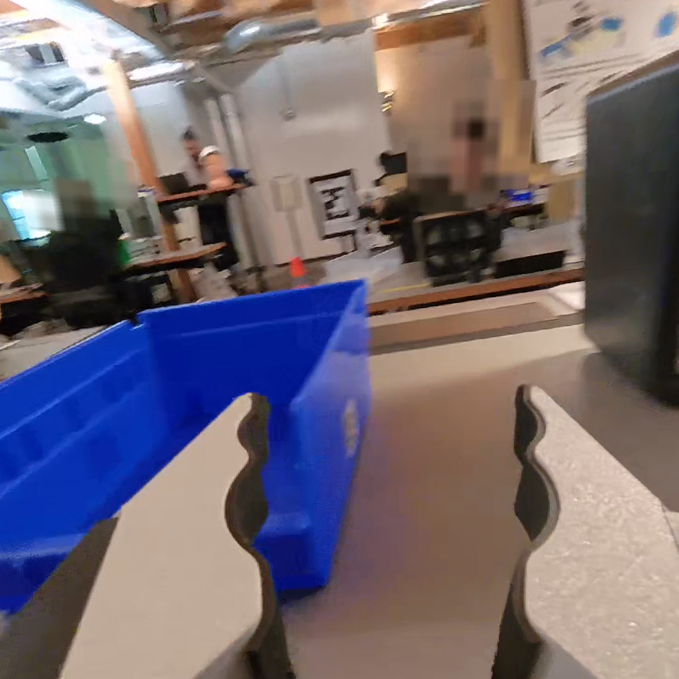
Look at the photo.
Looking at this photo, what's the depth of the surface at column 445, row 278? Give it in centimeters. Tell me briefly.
Roughly 195.3 cm.
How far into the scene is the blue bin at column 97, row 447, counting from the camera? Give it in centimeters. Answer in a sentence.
It's 39.7 cm away.
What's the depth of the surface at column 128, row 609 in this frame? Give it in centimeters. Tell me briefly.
About 7.1 cm.
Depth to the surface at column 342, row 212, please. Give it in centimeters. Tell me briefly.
Somewhere near 303.8 cm.
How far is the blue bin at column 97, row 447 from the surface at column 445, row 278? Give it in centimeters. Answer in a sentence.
They're about 168.4 cm apart.
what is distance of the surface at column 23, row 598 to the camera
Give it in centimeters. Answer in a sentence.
It's 27.0 cm away.
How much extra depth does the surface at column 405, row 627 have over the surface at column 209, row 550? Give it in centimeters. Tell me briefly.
Estimated 12.7 cm.
